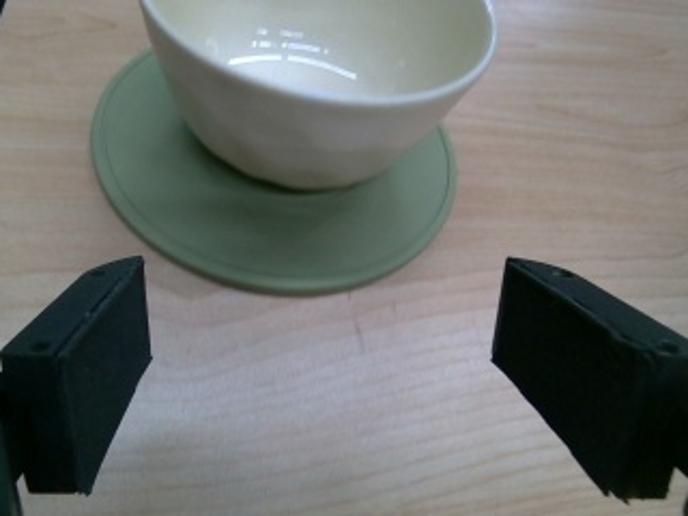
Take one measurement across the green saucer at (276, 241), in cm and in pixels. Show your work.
Actual span ≈ 14.2 cm
Opposite edges: (92, 143), (435, 233)
Span in pixels = sqrt((435 - 92)^2 + (233 - 143)^2) = 355 px
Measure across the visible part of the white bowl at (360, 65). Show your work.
Actual span ≈ 8.7 cm
Opposite edges: (175, 94), (461, 94)
Span in pixels = 461 - 175 = 286 px
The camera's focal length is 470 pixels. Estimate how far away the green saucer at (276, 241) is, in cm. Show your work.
Depth = focal length * actual span / span in pixels = 470 * 14.2 / 355 = 18.8 cm
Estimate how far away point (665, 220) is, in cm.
21.8
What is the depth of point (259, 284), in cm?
16.4
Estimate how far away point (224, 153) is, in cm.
16.2
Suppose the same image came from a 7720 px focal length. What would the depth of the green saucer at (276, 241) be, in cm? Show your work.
Depth = focal length * actual span / span in pixels = 7720 * 14.2 / 355 = 308.8 cm
